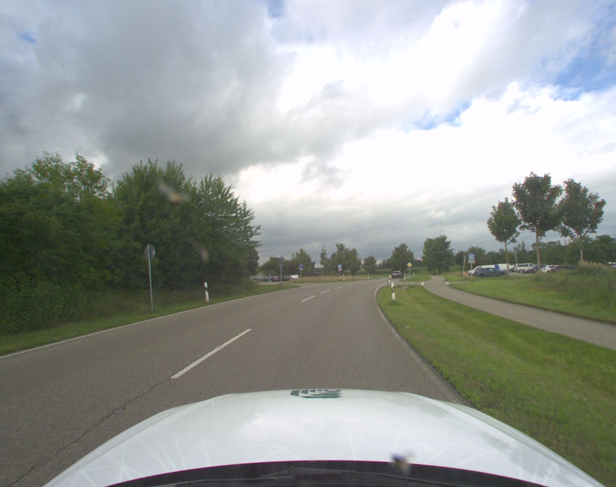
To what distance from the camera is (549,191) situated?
20.1 meters

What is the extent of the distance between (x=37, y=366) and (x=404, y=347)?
6.55 metres

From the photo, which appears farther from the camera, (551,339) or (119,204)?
(119,204)

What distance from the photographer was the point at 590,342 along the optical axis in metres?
6.29

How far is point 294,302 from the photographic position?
1543cm

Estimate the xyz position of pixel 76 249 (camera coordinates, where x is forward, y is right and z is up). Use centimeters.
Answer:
(1202, -884, -25)

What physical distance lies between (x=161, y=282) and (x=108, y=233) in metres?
3.67

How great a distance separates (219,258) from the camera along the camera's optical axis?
2374cm

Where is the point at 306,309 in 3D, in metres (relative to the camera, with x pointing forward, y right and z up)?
(12.59, -0.05, -2.70)

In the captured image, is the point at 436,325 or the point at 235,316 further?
the point at 235,316

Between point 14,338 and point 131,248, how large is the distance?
8.07m

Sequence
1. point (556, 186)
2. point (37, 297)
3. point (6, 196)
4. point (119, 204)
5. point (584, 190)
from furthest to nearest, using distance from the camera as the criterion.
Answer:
point (584, 190) → point (556, 186) → point (119, 204) → point (6, 196) → point (37, 297)

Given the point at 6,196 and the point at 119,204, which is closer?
the point at 6,196

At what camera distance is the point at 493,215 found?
91.9 feet

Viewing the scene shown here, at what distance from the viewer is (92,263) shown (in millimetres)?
14819

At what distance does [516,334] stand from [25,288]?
14371 mm

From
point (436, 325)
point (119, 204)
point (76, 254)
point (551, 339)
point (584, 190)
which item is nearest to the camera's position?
point (551, 339)

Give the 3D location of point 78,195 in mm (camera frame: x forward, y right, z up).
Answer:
(13089, -9396, 1877)

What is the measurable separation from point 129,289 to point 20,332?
26.0 feet

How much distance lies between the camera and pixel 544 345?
6.13 metres

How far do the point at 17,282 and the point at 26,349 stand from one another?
6099 millimetres

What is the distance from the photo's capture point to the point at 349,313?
11.4 meters

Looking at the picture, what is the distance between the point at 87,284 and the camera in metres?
13.8
